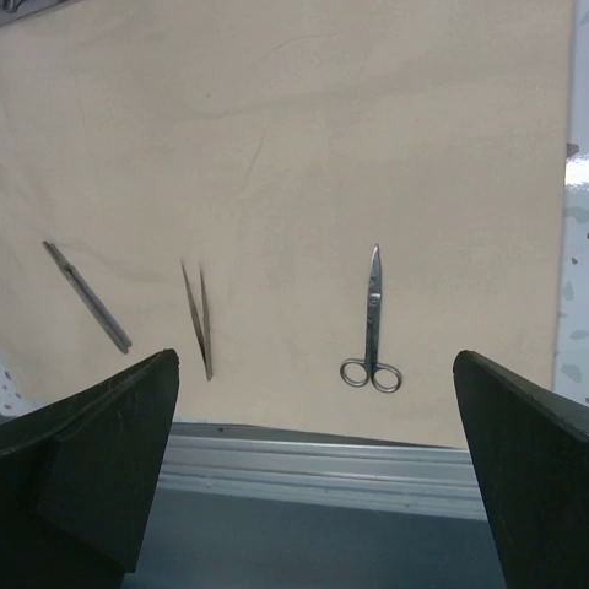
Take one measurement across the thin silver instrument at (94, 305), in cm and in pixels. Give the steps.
True size ~ 13.1 cm
Opposite edges: (47, 242), (128, 350)
Apparent size = sqrt((128 - 47)**2 + (350 - 242)**2) = 135 px
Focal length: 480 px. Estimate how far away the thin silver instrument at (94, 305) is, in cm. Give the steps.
Distance = focal length * true size / apparent size = 480 * 13.1 / 135 = 46.6 cm
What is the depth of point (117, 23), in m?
0.334
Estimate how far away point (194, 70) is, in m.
0.333
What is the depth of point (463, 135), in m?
0.301
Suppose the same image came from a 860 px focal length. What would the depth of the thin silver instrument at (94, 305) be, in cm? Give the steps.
Distance = focal length * true size / apparent size = 860 * 13.1 / 135 = 83.5 cm
